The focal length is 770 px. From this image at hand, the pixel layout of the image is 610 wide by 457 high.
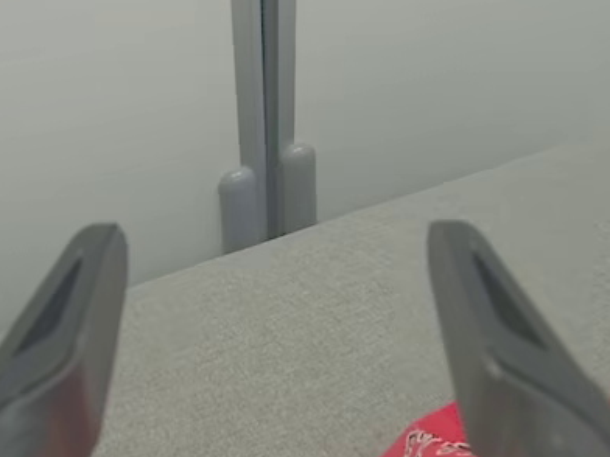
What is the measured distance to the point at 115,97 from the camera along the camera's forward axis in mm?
637

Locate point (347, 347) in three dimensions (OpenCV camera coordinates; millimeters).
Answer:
(21, 59, 396)

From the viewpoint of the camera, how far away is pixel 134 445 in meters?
0.353

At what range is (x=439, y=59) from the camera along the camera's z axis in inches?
31.99

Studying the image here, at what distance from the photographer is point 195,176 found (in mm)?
727

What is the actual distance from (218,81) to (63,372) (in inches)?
24.24

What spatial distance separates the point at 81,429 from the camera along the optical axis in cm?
9.0

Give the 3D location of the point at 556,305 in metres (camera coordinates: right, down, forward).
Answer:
(0.132, 0.040, 0.416)

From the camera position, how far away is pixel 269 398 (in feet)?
1.218

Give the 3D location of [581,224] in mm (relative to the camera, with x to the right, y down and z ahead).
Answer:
(168, -2, 477)

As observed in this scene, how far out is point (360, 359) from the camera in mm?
388

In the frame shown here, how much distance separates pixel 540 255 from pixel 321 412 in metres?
0.171

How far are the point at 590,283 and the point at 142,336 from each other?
24.2 cm

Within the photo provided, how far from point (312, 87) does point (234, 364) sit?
41.9 centimetres

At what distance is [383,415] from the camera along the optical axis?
1.176ft

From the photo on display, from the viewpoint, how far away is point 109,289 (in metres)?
0.099

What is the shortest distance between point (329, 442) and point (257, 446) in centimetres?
3.1

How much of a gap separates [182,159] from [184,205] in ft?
0.171
